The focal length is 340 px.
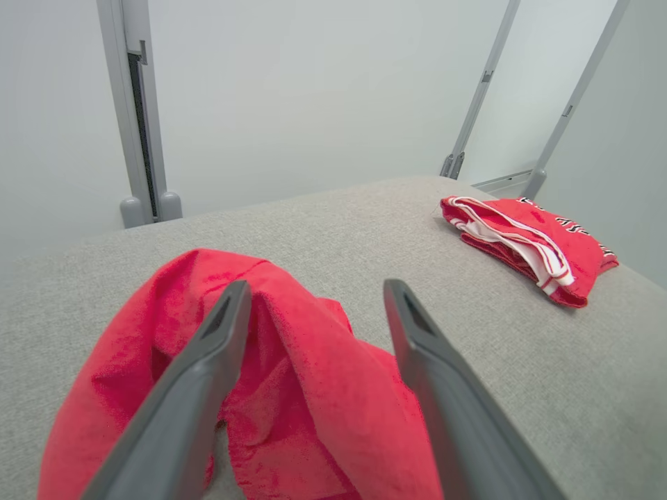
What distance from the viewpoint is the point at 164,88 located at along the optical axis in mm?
569

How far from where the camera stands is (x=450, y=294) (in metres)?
0.33

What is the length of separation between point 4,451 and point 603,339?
463mm

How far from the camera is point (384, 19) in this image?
0.75 meters

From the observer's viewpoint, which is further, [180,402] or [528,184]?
[528,184]

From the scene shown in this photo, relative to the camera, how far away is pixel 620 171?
3.085 feet

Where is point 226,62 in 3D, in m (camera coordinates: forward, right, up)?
(0.606, -0.191, 0.333)

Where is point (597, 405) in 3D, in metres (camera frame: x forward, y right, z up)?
(0.262, 0.208, -0.122)

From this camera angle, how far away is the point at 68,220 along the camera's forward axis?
57.9 cm

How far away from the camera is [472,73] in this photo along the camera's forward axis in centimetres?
101.8

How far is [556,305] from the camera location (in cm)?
35.4

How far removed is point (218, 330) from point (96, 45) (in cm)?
60.5

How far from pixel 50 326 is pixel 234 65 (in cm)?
55.0

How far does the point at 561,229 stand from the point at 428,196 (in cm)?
18.9

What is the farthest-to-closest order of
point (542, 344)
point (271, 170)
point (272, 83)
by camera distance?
point (271, 170), point (272, 83), point (542, 344)

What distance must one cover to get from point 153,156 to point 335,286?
495 millimetres

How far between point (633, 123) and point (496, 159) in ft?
1.67

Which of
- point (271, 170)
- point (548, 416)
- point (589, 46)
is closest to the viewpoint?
point (548, 416)

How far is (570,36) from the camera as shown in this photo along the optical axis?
1.21 meters

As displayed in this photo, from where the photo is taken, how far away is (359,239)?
0.39 metres

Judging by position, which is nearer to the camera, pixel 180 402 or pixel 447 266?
pixel 180 402

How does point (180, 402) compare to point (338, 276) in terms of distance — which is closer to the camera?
point (180, 402)

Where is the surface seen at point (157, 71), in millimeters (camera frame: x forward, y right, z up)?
(551, -287, 292)
